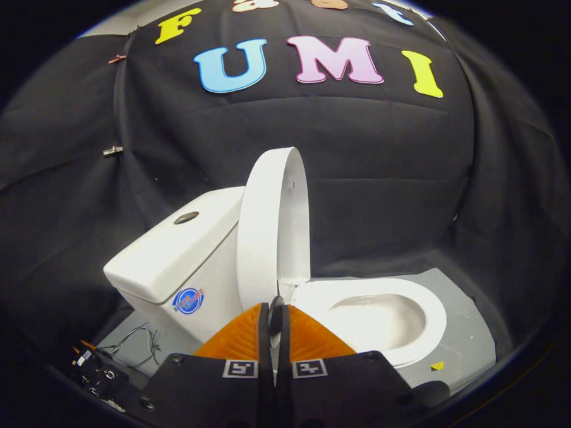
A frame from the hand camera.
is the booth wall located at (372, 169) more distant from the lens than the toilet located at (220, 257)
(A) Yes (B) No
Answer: (A) Yes
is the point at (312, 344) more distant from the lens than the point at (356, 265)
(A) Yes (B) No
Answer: (B) No
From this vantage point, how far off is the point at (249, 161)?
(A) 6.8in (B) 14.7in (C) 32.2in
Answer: (C) 32.2in
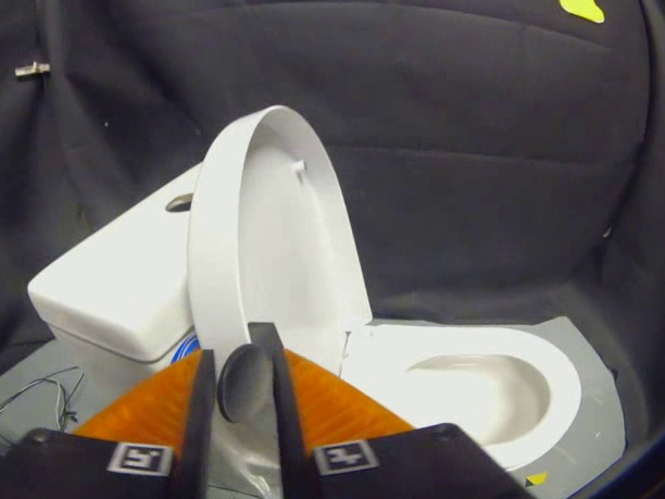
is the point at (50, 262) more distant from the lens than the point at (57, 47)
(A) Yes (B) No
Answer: (A) Yes
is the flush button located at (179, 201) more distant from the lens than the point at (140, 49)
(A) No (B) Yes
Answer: (A) No
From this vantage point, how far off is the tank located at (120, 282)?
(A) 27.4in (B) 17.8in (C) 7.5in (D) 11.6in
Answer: (C) 7.5in
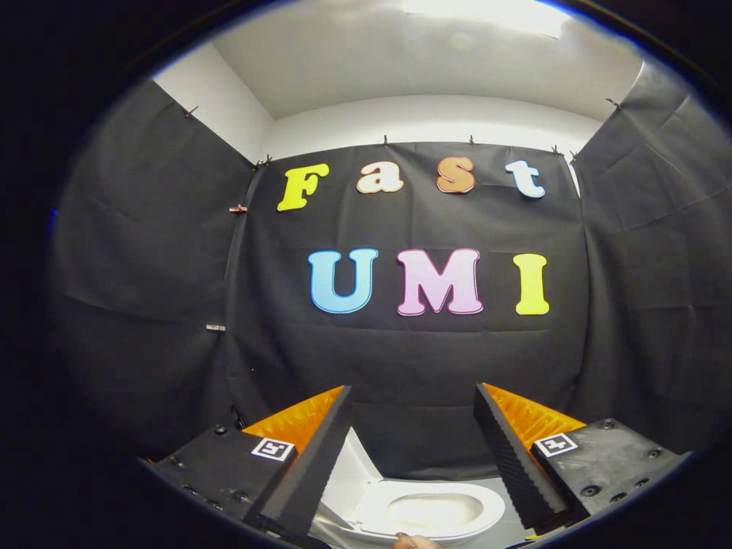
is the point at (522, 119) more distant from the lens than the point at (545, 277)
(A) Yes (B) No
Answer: (A) Yes
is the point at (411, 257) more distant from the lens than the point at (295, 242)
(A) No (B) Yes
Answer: (A) No
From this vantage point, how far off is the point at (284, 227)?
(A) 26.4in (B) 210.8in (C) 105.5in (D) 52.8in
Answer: (D) 52.8in
